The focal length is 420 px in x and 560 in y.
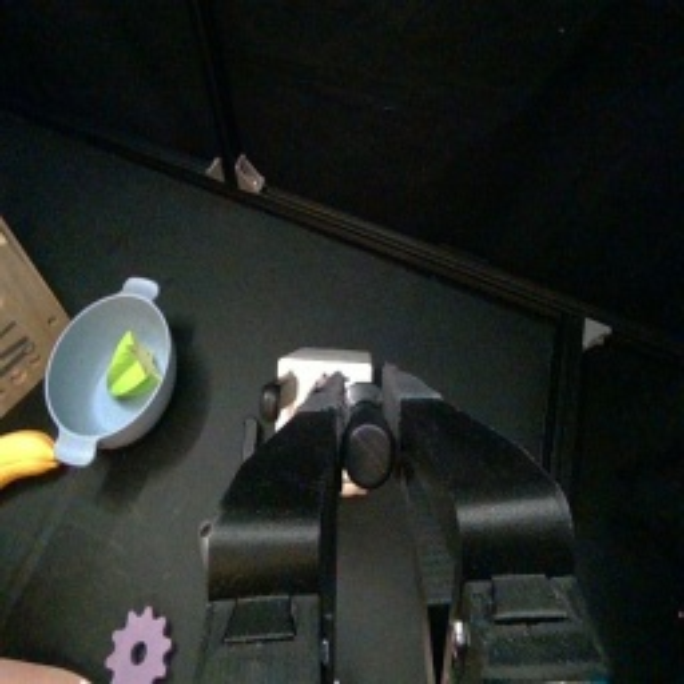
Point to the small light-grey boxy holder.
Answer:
[321, 372]

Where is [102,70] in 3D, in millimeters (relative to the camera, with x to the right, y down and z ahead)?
(-309, -259, 532)

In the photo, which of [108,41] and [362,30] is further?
[108,41]

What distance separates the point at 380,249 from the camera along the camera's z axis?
1.674 feet

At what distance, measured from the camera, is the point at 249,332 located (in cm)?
48.3

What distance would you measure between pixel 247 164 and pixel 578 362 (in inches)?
16.71

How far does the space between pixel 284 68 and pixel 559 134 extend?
0.261 meters

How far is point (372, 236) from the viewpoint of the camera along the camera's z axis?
0.511m

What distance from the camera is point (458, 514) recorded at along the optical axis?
0.074 m

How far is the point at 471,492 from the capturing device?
7.7 centimetres

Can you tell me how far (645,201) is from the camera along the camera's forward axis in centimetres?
35.3

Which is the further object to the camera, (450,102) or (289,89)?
(289,89)

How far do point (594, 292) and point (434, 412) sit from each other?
1.356 feet

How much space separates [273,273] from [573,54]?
0.345 m

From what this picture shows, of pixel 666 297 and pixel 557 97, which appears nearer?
pixel 557 97

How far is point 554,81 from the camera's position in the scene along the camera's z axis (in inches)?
12.60

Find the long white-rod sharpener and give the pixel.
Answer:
(370,447)

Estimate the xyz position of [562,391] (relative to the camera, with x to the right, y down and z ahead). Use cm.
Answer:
(21.9, 3.9, 41.8)

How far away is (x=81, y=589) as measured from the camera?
1.241 feet
